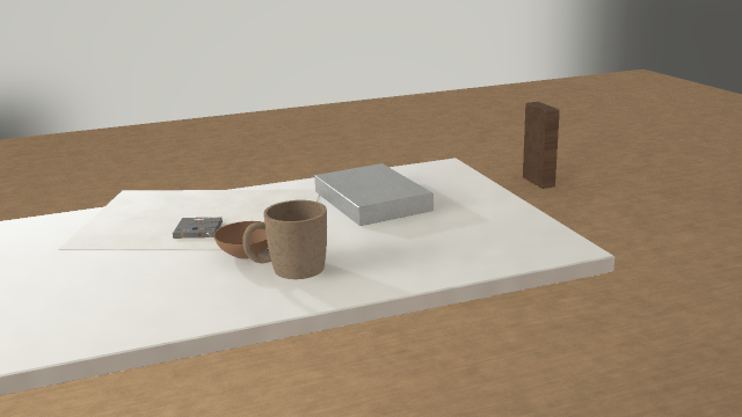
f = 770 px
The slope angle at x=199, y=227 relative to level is 2°.
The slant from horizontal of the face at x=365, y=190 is 0°.
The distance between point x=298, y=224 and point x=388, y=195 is 295mm.
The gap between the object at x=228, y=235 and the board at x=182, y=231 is 51mm.
